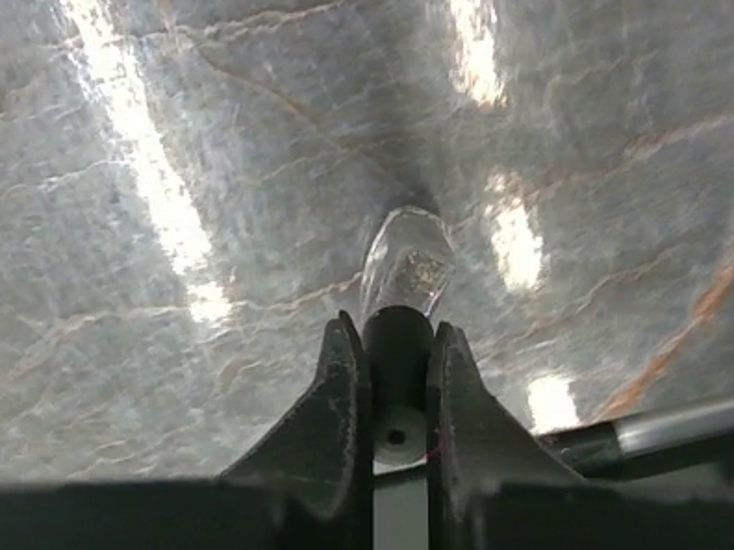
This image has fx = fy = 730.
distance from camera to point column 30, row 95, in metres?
0.173
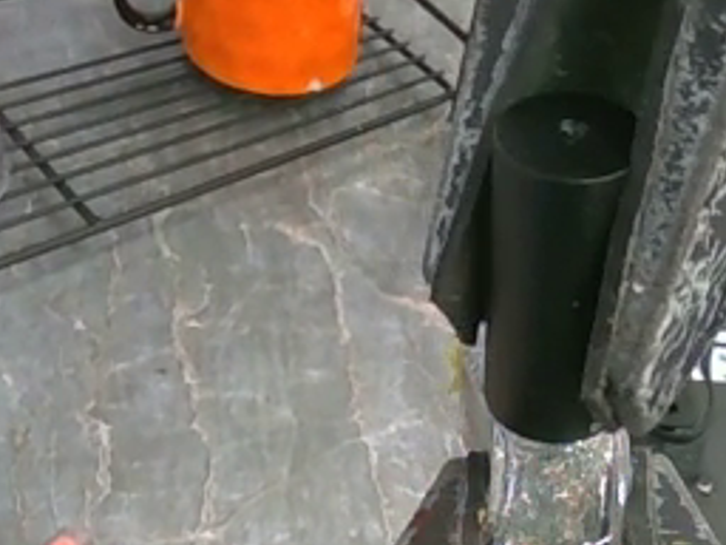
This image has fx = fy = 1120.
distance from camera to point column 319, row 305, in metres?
0.531
